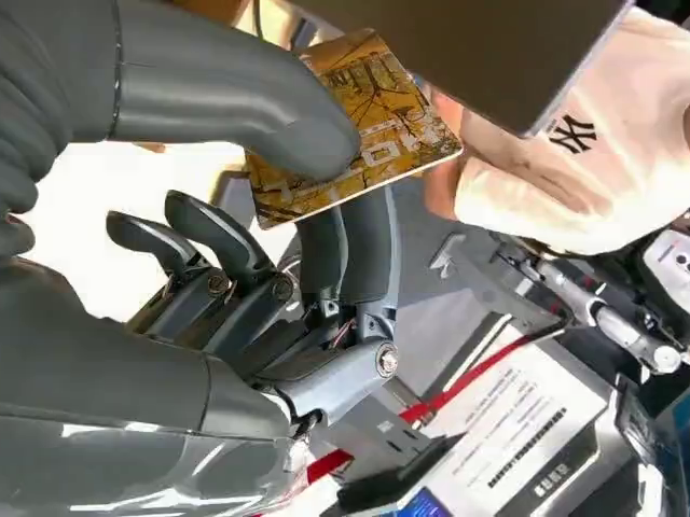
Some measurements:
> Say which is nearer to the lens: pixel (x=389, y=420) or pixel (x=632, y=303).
pixel (x=389, y=420)
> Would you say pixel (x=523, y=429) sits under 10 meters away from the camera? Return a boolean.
True
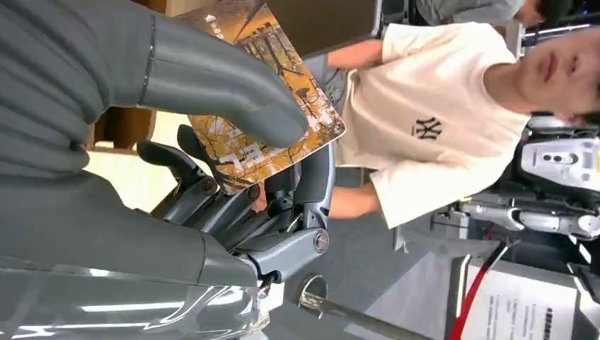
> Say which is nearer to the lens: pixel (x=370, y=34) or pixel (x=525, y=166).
pixel (x=370, y=34)
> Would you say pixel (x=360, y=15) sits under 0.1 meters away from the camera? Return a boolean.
False
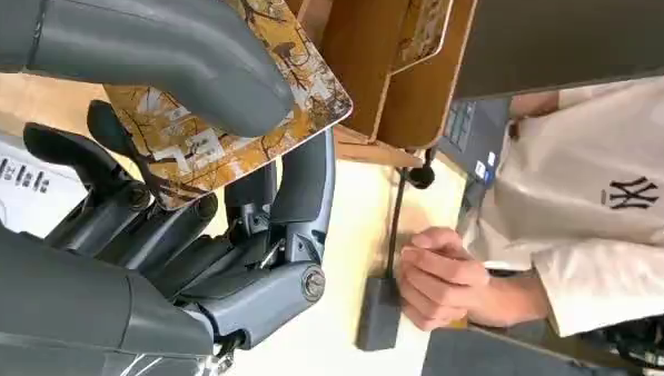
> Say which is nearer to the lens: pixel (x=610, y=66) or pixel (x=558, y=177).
pixel (x=610, y=66)
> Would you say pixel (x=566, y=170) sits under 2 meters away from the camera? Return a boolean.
True
